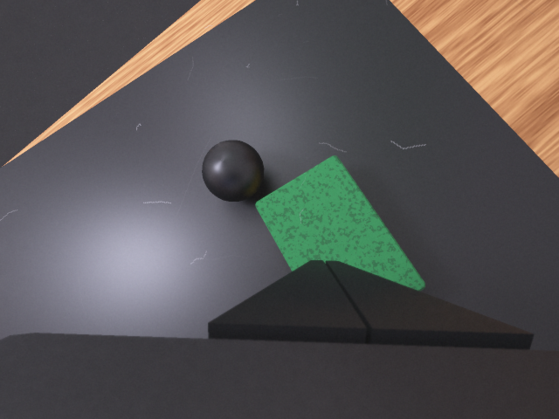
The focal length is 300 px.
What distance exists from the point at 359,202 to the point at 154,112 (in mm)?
178

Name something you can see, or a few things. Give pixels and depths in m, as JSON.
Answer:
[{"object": "ball", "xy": [232, 170], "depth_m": 0.177}, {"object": "sponge", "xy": [334, 225], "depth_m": 0.171}]

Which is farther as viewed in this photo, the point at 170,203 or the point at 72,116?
the point at 72,116

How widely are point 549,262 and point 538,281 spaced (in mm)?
13

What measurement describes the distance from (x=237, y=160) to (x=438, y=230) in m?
0.129

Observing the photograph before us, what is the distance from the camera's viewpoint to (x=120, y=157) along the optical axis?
0.239 m

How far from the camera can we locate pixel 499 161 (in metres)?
0.188

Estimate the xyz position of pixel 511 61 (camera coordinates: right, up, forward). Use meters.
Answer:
(0.154, 0.098, 0.201)

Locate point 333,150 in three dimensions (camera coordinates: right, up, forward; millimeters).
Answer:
(37, 41, 208)

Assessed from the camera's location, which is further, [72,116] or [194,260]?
[72,116]

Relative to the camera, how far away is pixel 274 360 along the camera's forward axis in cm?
4.4

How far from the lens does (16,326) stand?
0.223 meters

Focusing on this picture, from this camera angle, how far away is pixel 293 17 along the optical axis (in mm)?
238

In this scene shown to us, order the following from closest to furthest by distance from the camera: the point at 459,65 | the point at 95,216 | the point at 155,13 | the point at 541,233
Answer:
1. the point at 541,233
2. the point at 459,65
3. the point at 95,216
4. the point at 155,13

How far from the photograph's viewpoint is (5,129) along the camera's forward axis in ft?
4.822

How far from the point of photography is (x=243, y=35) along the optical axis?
24.3 centimetres

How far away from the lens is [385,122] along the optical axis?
206 millimetres

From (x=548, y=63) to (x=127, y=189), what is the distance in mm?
303
